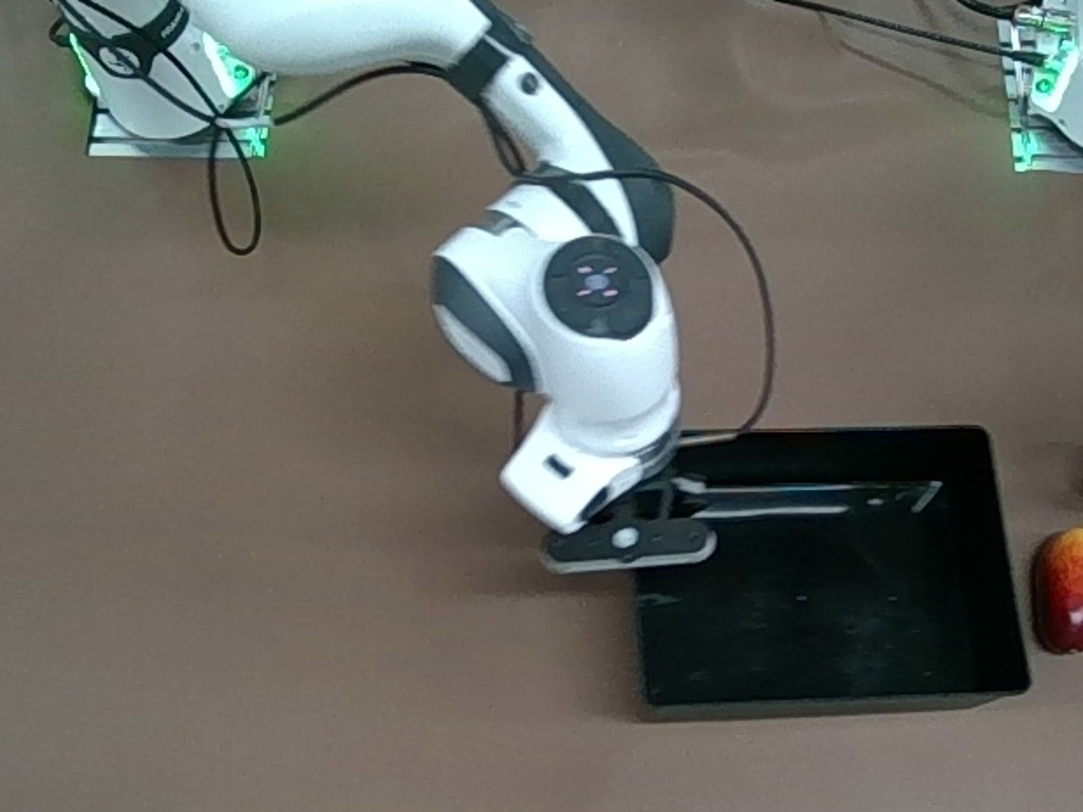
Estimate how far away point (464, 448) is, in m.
1.148
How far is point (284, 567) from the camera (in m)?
1.104
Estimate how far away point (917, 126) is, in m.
1.268
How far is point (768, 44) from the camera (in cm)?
128.0
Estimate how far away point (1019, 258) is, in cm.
121.2
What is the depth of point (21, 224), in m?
1.230
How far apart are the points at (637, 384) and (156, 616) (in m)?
0.628
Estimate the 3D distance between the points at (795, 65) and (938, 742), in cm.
76.0
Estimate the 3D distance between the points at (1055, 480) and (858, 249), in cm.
32.0
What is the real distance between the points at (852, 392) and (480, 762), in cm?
52.4
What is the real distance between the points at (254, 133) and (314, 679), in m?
0.627
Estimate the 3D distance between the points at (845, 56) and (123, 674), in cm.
101.5
